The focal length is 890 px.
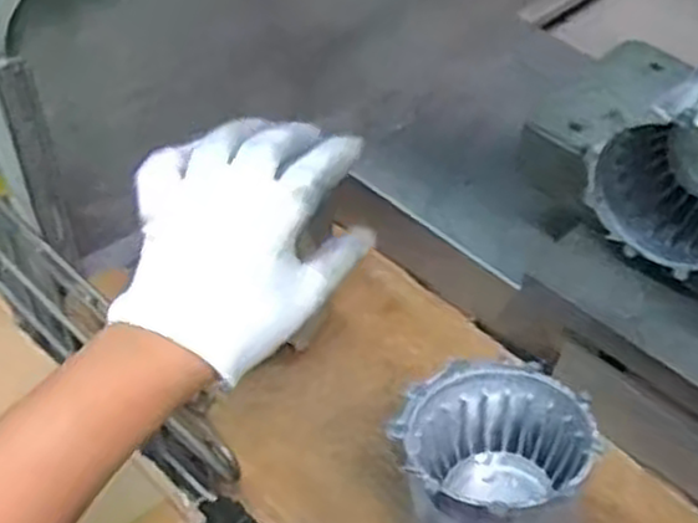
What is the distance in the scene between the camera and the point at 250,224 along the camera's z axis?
45.0 cm

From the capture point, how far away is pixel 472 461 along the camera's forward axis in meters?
0.475

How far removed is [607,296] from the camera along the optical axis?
1.670 ft

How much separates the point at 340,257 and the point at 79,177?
0.744ft

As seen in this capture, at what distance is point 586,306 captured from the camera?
1.656 feet

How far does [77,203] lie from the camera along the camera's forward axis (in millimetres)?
617

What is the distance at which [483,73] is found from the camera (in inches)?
28.85

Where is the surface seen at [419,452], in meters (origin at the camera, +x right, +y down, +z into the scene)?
(0.037, 0.099, 0.446)

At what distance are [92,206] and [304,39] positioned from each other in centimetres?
20.8

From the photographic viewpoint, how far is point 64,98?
55.7 cm

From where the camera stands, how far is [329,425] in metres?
0.558

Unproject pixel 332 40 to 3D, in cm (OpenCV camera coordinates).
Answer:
(-1.2, -17.2, 71.8)

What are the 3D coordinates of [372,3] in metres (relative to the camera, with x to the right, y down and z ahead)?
(0.020, -0.205, 0.735)

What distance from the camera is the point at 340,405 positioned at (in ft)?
1.869

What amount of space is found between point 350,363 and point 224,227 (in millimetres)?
177
